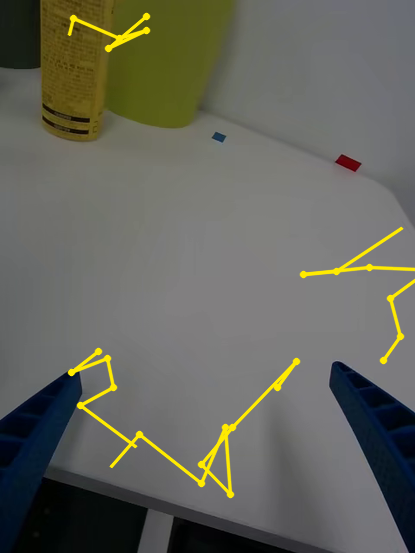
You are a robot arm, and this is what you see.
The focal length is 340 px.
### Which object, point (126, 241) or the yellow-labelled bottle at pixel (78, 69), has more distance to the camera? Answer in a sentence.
The more distant is the yellow-labelled bottle at pixel (78, 69).

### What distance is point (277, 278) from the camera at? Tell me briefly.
12.3 inches.

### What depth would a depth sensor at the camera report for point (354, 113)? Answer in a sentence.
It's roughly 23.0 inches from the lens.

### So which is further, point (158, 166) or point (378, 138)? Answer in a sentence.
That's point (378, 138).

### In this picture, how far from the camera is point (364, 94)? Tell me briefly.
Maybe 22.2 inches.

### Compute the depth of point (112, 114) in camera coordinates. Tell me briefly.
18.5 inches, roughly.

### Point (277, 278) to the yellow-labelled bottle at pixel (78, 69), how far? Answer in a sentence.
The distance is about 11.0 inches.

